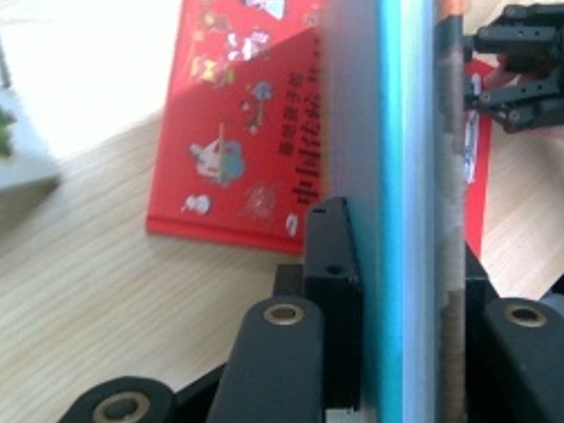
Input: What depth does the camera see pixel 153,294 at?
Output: Estimated at 0.280 meters.
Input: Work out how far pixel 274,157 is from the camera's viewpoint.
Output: That's 0.303 meters.
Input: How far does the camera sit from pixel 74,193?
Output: Somewhere near 0.269 meters.
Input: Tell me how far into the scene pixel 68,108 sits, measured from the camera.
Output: About 0.271 meters from the camera.
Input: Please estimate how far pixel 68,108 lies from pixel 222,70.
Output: Roughly 0.087 meters in a straight line.
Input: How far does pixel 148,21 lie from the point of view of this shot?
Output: The depth is 0.292 meters.
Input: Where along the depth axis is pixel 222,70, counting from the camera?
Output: Pixel 222,70 sits about 0.295 meters away.
